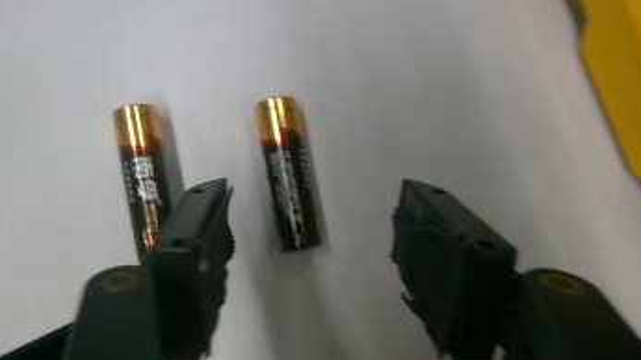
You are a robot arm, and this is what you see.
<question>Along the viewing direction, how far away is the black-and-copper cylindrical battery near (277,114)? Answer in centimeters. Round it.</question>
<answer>About 13 centimeters.</answer>
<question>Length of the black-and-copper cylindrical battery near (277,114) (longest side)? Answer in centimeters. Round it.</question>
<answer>About 5 centimeters.</answer>
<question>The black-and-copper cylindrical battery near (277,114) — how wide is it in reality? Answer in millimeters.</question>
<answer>About 13 millimeters.</answer>
